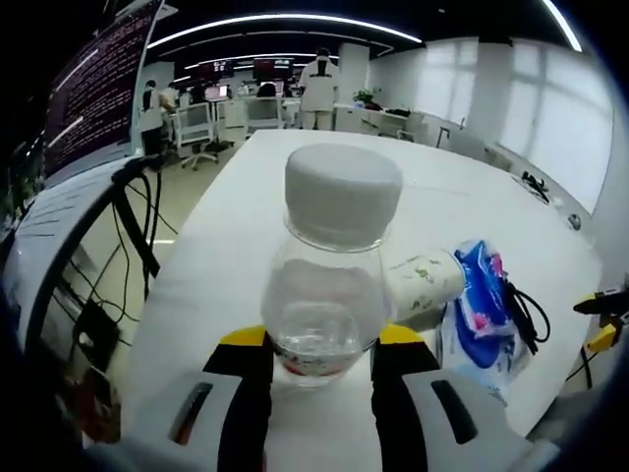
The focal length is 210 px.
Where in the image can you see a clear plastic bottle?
(329, 296)

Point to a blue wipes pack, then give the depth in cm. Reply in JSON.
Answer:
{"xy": [481, 317], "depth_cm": 18.0}

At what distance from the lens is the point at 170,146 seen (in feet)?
7.215

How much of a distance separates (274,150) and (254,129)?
185.4 centimetres

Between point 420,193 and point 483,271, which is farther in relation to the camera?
point 420,193

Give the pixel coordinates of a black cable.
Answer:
(522,307)

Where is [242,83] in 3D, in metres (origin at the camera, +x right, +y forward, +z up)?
(-1.285, 2.543, 2.463)

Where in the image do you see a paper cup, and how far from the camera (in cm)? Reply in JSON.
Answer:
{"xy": [425, 281], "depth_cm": 17.4}

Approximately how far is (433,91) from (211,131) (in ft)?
12.778

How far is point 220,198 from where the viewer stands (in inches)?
14.56

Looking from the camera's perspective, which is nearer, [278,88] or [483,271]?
[483,271]

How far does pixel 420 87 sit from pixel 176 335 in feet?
16.329

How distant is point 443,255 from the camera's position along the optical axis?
0.192m

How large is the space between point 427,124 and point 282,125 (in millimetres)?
2149

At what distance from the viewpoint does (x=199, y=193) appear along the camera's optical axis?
191.2 centimetres

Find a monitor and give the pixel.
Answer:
[92, 92]

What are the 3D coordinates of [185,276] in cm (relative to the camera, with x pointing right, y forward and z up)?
(-17.4, 22.1, -5.4)

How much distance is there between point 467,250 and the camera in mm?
241

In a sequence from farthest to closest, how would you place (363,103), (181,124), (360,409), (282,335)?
(363,103) → (181,124) → (360,409) → (282,335)

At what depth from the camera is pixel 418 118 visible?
256.5cm

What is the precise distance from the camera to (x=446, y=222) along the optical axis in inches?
14.52

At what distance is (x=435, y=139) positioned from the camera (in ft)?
8.740
